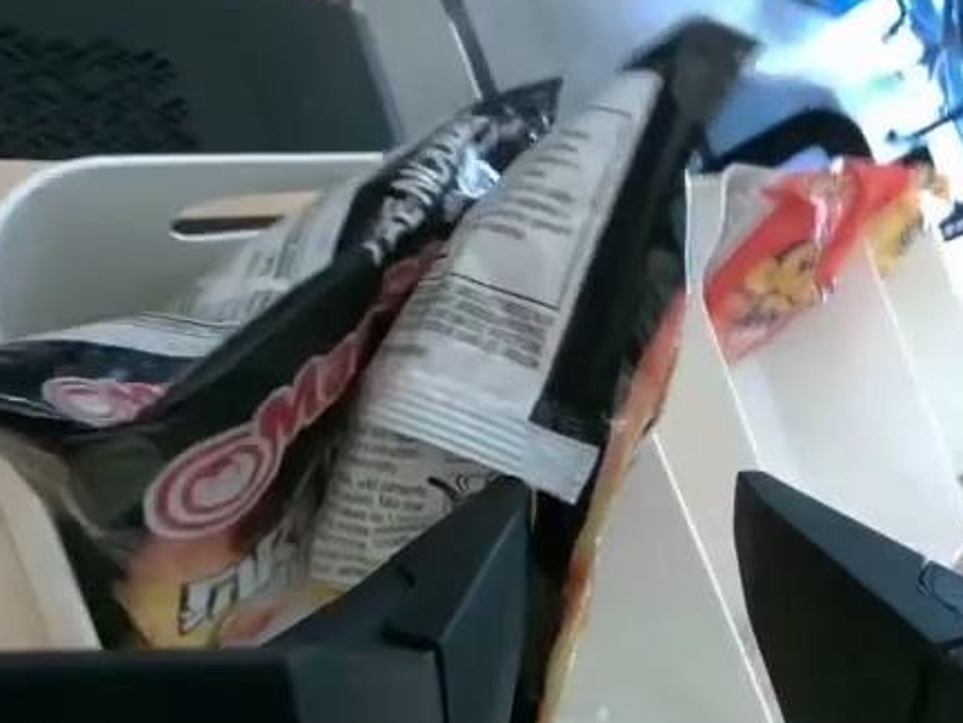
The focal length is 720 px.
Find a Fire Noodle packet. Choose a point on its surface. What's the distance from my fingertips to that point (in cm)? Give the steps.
Where the fingertips would meet: pixel (634, 506), depth ≈ 11.0 cm
Fire Noodle packet: pixel (519, 377), depth ≈ 10.4 cm
Forward = object depth - fingertip depth = 10.4 - 11.0 = -0.6 cm
Right of the fingertips ≈ -1.7 cm
Down from the fingertips ≈ -2.0 cm
Total distance = √(forward² + right² + down²) = √((-0.6)² + (-1.7)² + (-2.0)²) = 2.7 cm
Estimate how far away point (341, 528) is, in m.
0.11
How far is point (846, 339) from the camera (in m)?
0.40
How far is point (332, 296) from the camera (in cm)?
10.1
